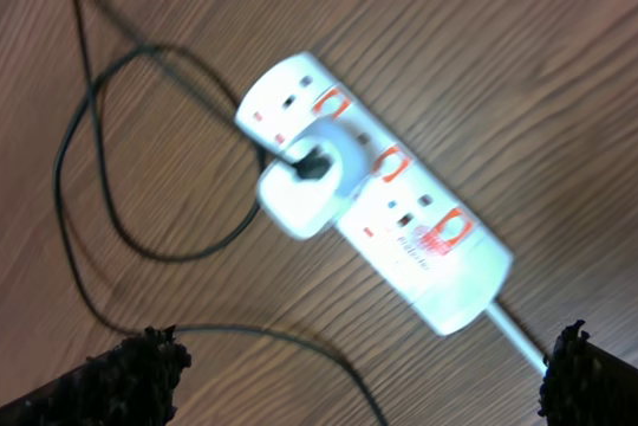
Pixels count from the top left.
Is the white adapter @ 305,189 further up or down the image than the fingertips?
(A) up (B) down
A
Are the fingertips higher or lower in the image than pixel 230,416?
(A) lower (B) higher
B
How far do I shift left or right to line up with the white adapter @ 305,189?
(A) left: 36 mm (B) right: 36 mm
A
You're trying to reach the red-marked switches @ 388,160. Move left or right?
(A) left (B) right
B
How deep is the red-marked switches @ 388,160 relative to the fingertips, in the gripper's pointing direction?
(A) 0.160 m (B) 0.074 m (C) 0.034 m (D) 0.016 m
A
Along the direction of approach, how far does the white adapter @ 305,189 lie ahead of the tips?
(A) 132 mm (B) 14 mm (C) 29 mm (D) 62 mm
A
